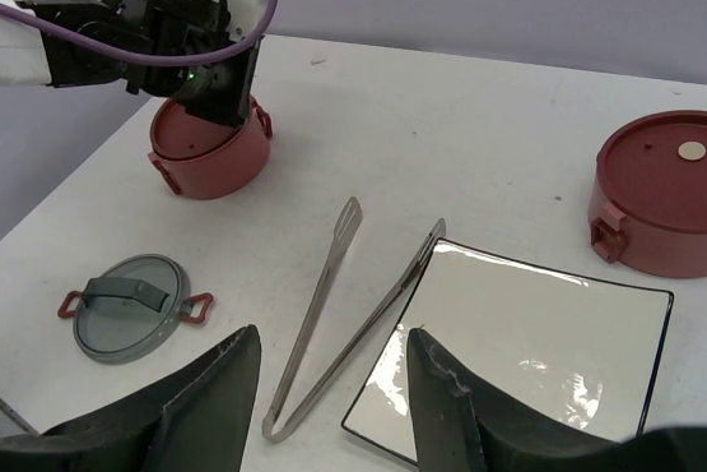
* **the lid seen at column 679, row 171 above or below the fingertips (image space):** Above
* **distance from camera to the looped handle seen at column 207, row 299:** 22.1 inches
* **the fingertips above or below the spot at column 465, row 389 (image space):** Above
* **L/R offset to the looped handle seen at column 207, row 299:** Left 6.3 inches
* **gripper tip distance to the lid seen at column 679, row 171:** 16.7 inches
